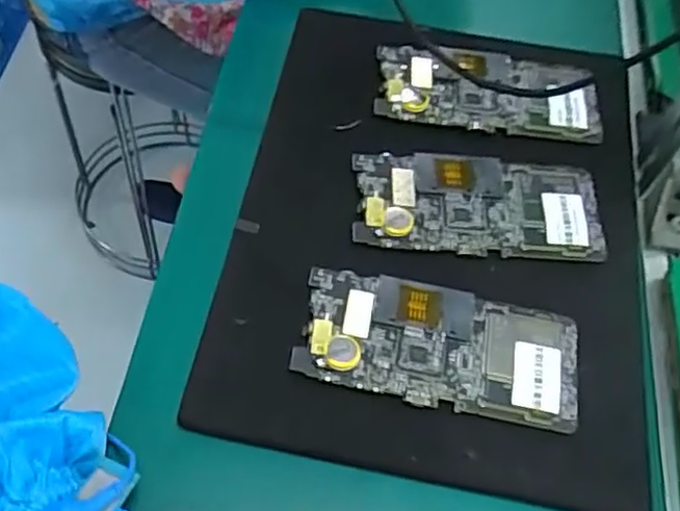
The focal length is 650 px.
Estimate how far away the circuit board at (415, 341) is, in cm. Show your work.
Edges: (306, 321), (577, 378)
Real size: about 15.5 cm
Size in the image = sqrt((577 - 306)^2 + (378 - 321)^2) = 277 px
Depth = focal length * real size / size in the image = 650 * 15.5 / 277 = 36.4 cm
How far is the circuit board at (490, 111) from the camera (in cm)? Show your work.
Edges: (380, 81), (598, 104)
Real size: about 15.4 cm
Size in the image = sqrt((598 - 380)^2 + (104 - 81)^2) = 219 px
Depth = focal length * real size / size in the image = 650 * 15.4 / 219 = 45.7 cm
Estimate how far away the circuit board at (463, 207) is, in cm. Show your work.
Edges: (357, 202), (598, 215)
Real size: about 15.3 cm
Size in the image = sqrt((598 - 357)^2 + (215 - 202)^2) = 241 px
Depth = focal length * real size / size in the image = 650 * 15.3 / 241 = 41.3 cm
